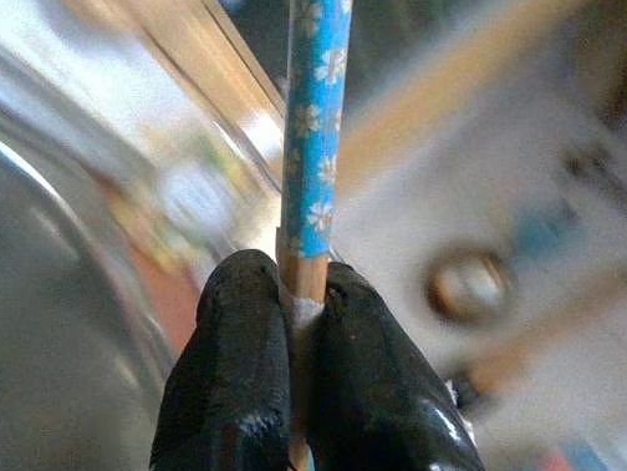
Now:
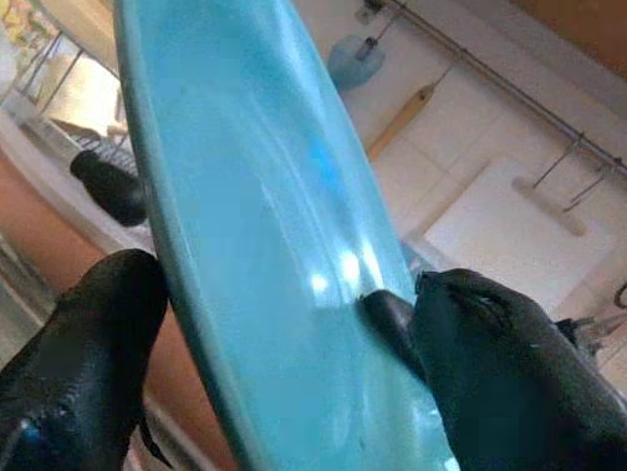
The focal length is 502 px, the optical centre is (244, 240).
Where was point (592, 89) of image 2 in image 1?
out of view
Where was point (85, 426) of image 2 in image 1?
on the gripper
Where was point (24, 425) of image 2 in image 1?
on the gripper
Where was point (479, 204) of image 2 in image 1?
out of view
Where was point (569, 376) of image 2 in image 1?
on the gripper
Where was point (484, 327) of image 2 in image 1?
on the gripper
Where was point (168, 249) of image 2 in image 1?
moved
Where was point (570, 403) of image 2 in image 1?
on the gripper
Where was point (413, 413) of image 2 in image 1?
out of view
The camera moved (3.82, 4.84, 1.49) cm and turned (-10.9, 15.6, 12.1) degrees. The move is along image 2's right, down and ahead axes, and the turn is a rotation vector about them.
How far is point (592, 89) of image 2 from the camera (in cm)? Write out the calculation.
In image 1: out of view, so can't triangulate
Estimated depth ≈ 78.3 cm
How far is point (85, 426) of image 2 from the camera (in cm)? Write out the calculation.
In image 1: it moves with the camera, so can't triangulate
Estimated depth ≈ 6.3 cm
